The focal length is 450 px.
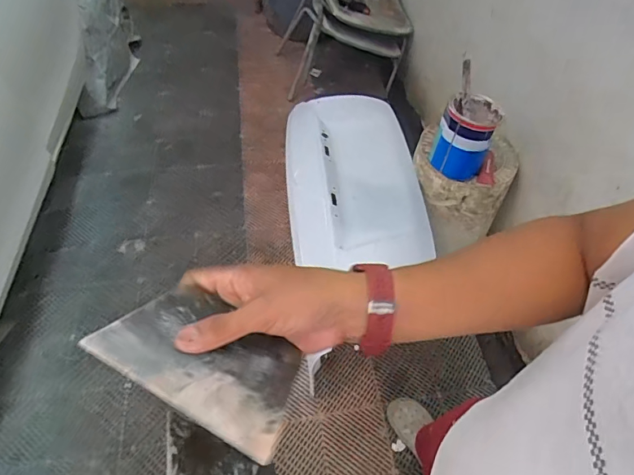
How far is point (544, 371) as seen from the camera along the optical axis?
0.347 m

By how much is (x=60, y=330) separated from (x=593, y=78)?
1.888 metres

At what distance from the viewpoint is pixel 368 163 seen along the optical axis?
145.0 centimetres

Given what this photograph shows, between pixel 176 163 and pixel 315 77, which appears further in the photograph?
pixel 315 77

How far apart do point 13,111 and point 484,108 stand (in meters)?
1.584

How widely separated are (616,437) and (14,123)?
1921 millimetres

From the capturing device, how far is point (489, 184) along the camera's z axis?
132.0 centimetres

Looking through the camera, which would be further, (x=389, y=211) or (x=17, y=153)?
(x=17, y=153)

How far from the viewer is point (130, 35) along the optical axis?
2.548 metres

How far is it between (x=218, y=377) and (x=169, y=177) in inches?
72.24

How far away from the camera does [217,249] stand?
196.9 centimetres

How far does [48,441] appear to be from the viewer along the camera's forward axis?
4.390ft

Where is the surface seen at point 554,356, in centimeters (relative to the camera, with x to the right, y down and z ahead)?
(19.4, 9.7, 34.9)

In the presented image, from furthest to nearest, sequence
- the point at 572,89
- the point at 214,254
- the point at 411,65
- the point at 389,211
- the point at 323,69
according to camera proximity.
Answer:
the point at 323,69 > the point at 411,65 > the point at 214,254 > the point at 389,211 > the point at 572,89

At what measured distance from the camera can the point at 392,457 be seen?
4.440 ft

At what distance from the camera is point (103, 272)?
1.769 m

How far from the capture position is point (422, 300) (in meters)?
0.355

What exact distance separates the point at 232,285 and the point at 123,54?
2500 millimetres

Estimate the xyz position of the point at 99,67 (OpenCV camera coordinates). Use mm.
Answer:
(-987, -777, 2148)

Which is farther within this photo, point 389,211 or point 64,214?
point 64,214

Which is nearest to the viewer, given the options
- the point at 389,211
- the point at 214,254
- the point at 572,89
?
the point at 572,89

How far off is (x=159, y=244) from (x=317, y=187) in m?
0.855

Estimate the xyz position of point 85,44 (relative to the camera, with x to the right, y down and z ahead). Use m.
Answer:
(-1.000, -0.842, 2.048)
